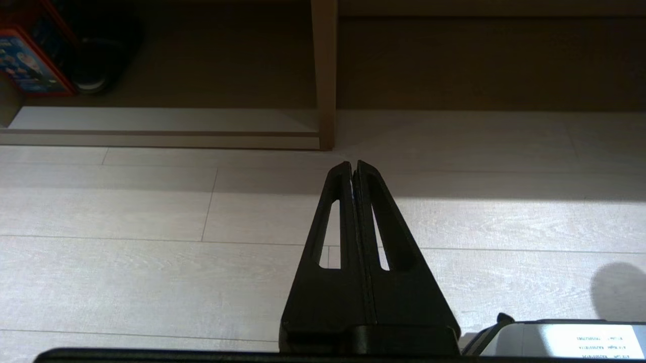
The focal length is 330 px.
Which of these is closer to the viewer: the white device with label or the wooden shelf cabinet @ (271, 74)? white device with label
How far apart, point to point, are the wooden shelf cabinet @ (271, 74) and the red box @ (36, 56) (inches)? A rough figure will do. 21
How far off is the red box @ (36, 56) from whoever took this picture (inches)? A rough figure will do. 30
